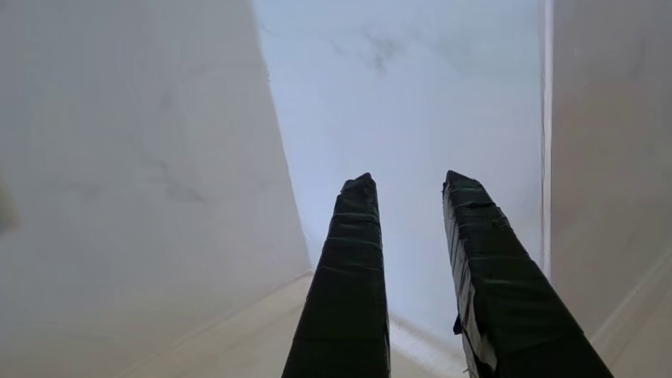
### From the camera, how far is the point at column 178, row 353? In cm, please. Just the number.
68.3

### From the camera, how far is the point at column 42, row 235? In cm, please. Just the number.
57.6

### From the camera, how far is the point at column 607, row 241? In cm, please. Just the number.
47.4

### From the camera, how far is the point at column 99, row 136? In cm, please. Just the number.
59.6

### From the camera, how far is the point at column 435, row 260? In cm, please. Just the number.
52.7

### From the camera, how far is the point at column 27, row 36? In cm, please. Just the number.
54.1

